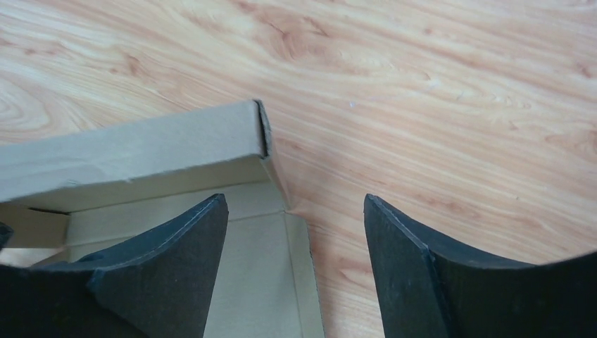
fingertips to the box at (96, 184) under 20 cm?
yes
